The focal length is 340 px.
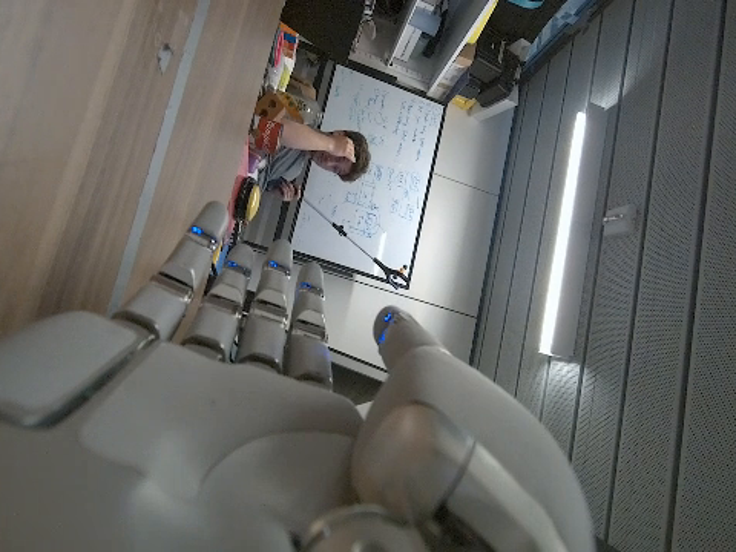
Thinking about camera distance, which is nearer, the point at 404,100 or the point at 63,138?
the point at 63,138

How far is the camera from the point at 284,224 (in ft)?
6.623

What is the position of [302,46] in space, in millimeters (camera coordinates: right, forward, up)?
(-429, 2163, 1351)

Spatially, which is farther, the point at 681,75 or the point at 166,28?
the point at 681,75

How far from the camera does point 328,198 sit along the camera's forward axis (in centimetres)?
211.3

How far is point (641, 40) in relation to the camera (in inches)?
76.89

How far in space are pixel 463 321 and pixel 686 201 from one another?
4.307 feet

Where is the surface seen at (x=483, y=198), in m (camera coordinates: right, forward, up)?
(0.850, 2.712, 0.537)

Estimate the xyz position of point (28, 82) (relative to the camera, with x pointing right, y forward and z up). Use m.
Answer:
(-0.124, 0.111, 0.066)

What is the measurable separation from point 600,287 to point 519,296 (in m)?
0.523

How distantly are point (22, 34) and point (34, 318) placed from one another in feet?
0.355

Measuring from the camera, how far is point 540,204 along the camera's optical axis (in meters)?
2.351

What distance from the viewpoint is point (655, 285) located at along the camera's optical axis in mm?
1555

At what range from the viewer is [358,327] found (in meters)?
2.303

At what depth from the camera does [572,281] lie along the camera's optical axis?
189.0cm

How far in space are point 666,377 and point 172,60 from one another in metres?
1.787

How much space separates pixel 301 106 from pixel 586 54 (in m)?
2.140

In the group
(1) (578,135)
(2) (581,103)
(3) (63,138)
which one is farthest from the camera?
(2) (581,103)

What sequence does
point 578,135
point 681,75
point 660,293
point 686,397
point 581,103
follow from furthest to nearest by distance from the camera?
point 581,103
point 578,135
point 681,75
point 660,293
point 686,397

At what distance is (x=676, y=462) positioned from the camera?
4.297 ft

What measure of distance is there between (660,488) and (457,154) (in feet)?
6.853

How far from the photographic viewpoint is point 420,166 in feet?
7.583

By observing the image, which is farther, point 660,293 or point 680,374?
point 660,293
